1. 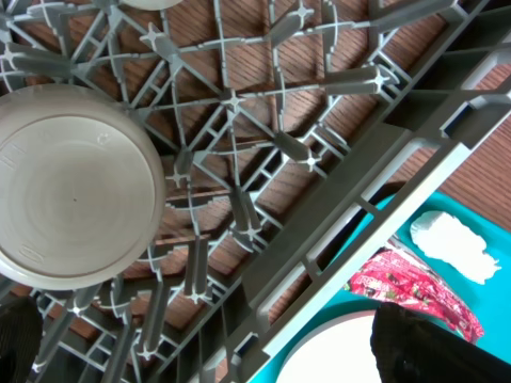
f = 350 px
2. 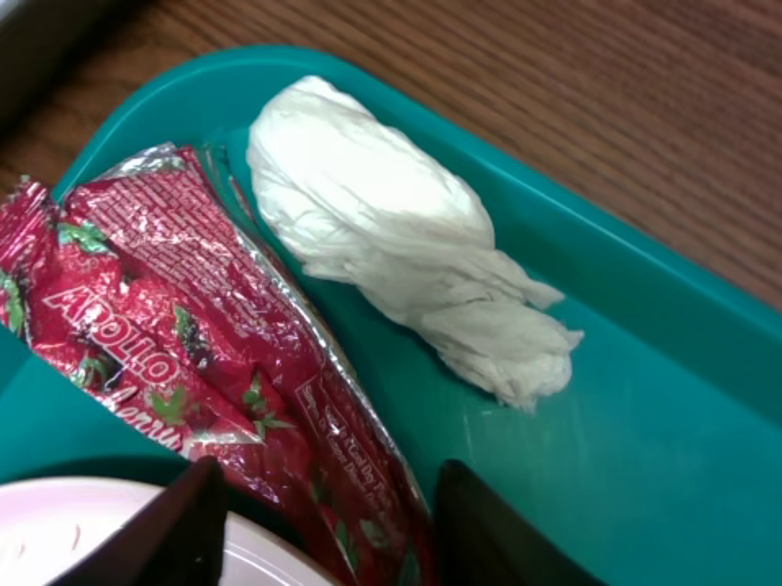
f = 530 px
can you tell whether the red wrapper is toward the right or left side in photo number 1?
Right.
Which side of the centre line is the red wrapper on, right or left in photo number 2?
Left.
